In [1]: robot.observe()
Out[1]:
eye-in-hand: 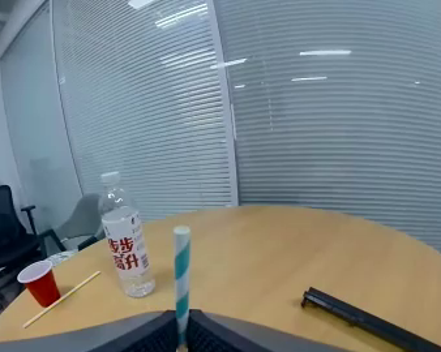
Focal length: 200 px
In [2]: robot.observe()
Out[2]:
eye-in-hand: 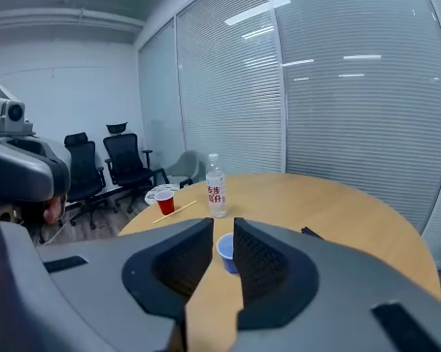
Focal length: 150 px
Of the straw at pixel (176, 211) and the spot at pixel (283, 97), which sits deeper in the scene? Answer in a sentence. Of the two, the straw at pixel (176, 211) and the spot at pixel (283, 97), the farther is the spot at pixel (283, 97).
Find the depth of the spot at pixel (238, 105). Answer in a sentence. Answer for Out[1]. The spot at pixel (238, 105) sits 85.1 cm from the camera.
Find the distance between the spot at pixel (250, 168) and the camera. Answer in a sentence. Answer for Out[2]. Relative to the camera, the spot at pixel (250, 168) sits at a depth of 118.2 cm.
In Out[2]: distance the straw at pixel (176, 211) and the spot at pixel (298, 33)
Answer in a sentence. The distance of the straw at pixel (176, 211) from the spot at pixel (298, 33) is about 119.7 cm.
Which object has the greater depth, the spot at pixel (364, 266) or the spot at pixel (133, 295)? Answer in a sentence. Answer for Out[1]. In terms of distance to the camera, between the spot at pixel (364, 266) and the spot at pixel (133, 295) the larger belongs to the spot at pixel (364, 266).
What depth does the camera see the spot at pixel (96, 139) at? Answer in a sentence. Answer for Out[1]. The spot at pixel (96, 139) sits 109.4 cm from the camera.
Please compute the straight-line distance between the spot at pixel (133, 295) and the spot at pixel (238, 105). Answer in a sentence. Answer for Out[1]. A string stretched from the spot at pixel (133, 295) to the spot at pixel (238, 105) would measure 79.5 cm.
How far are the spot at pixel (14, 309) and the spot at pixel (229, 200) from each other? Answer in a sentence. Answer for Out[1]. The distance separating the spot at pixel (14, 309) and the spot at pixel (229, 200) is roughly 88.0 cm.
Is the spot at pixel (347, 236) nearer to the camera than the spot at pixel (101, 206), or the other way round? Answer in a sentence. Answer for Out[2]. In the depth comparison of the spot at pixel (101, 206) and the spot at pixel (347, 236), the closer one is the spot at pixel (347, 236).
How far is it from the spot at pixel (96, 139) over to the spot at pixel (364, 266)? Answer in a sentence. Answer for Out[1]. As the crow flies, the spot at pixel (96, 139) to the spot at pixel (364, 266) is 137.8 cm.
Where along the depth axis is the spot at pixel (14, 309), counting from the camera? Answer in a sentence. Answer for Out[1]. Judging by eye, the spot at pixel (14, 309) is 21.0 cm from the camera.
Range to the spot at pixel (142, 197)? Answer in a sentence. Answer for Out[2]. The scene depth at the spot at pixel (142, 197) is 222.2 cm.
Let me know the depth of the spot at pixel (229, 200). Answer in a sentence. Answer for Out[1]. The distance from the camera to the spot at pixel (229, 200) is 94.1 cm.
